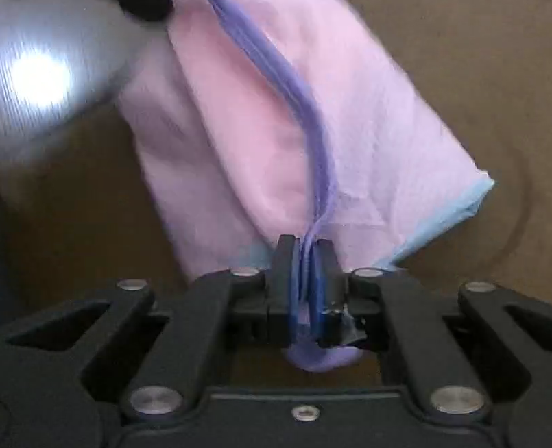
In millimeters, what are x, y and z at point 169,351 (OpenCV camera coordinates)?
(-15, 19, 73)

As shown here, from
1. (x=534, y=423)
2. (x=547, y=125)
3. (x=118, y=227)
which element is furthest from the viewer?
(x=118, y=227)

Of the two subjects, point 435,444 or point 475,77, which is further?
point 475,77

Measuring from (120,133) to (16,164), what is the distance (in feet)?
0.27

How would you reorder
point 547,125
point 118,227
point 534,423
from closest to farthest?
point 534,423, point 547,125, point 118,227

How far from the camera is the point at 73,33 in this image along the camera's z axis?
0.31 m

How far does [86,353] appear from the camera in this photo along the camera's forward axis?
71mm

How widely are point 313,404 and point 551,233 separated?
0.16 metres

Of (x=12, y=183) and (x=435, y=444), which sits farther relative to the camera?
(x=12, y=183)

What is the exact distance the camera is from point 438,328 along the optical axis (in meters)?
0.08

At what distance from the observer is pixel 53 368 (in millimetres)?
66

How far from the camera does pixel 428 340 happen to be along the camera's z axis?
0.07m

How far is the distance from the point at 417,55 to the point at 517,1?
0.195ft

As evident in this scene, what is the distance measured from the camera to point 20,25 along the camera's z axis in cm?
32.9

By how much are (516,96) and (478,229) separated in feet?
0.20

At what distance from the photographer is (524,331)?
0.238 ft

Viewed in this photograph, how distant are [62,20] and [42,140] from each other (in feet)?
0.29

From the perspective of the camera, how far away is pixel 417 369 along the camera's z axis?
6.7cm

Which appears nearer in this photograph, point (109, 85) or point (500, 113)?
point (500, 113)

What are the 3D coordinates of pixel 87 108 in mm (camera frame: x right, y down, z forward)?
(-112, -65, 290)

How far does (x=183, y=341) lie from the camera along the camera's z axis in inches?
3.02

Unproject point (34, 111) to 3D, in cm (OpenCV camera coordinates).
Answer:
(-15.5, -6.6, 30.4)

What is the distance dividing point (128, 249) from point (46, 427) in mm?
210
